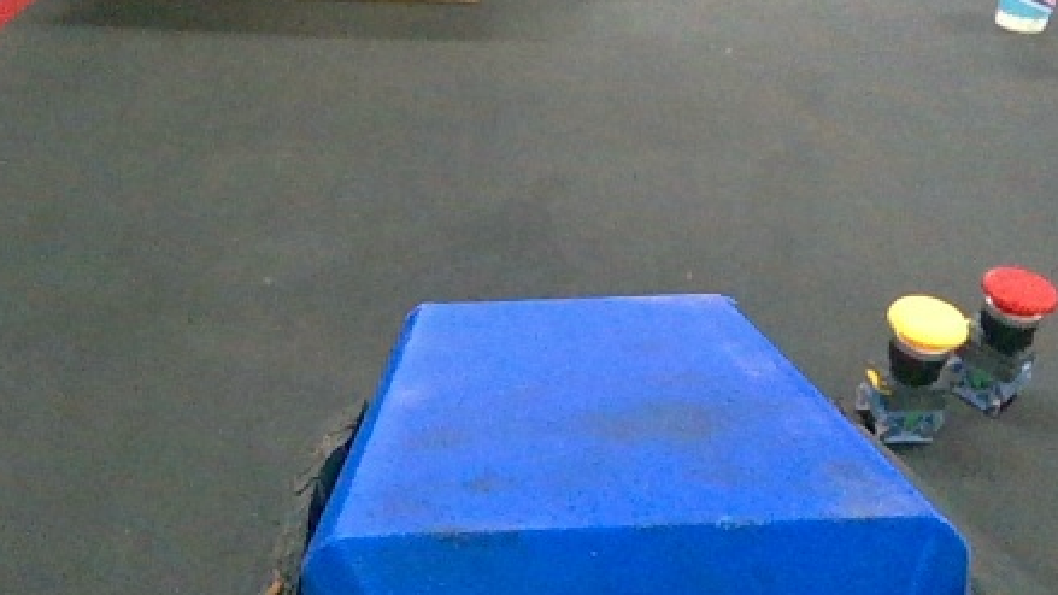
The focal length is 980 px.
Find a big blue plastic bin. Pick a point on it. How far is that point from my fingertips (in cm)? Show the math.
Where the fingertips would meet: at (595, 462), depth ~ 10.0 cm
Big blue plastic bin: at (622, 531), depth ~ 6.6 cm
Ahead = object depth - fingertip depth = 6.6 - 10.0 = -3.4 cm
Right of the fingertips ~ -0.1 cm
Down from the fingertips ~ -0.3 cm
Straight-line distance = sqrt(ahead**2 + right**2 + down**2) = sqrt((-3.4)**2 + (-0.1)**2 + (-0.3)**2) = 3.4 cm
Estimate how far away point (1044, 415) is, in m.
0.56
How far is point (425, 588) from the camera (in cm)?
6.4
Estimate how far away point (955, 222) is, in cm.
75.1
